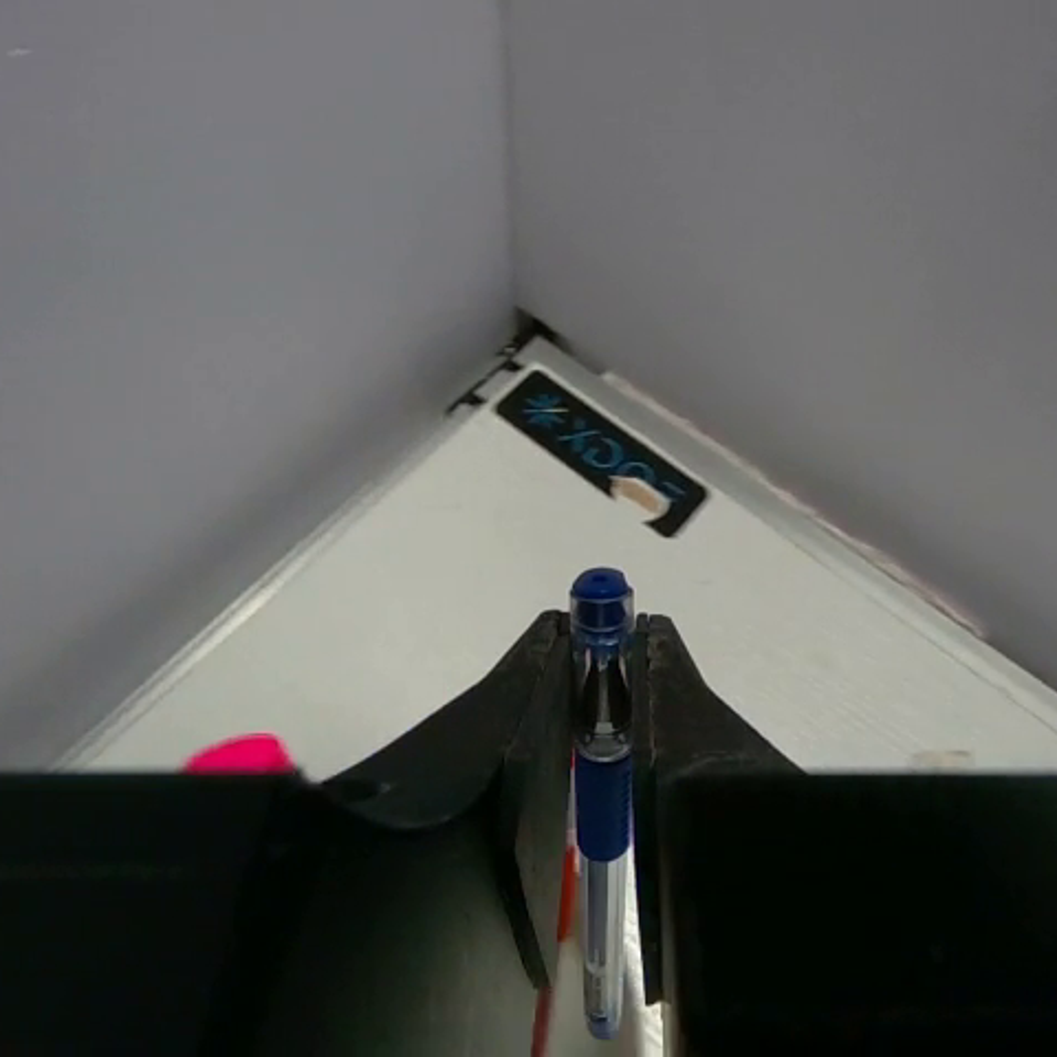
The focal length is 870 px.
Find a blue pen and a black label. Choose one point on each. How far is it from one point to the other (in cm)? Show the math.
Blue pen: at (602, 600), depth: about 13.3 cm
Black label: at (569, 428), depth: about 42.8 cm
Gap across the image: about 6.9 cm
Depth gap = 42.8 - 13.3 = 29.5 cm
Distance = sqrt(gap across the image^2 + depth gap^2) = sqrt(6.9^2 + 29.5^2) = 30.3 cm
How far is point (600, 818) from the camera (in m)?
0.154
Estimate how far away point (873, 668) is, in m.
0.385
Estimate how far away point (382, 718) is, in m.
0.352
